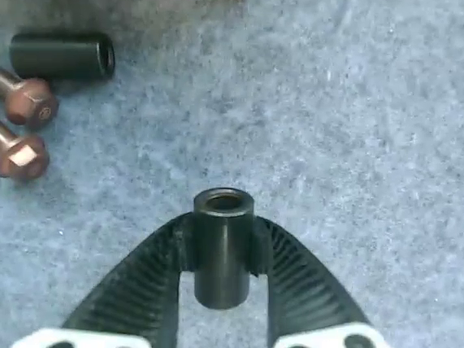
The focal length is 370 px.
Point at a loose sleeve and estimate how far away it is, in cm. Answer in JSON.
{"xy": [61, 54], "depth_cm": 14.3}
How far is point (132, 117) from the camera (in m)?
0.157
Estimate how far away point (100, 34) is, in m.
0.148
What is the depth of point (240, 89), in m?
0.158
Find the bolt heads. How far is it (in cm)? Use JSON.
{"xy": [25, 99], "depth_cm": 14.2}
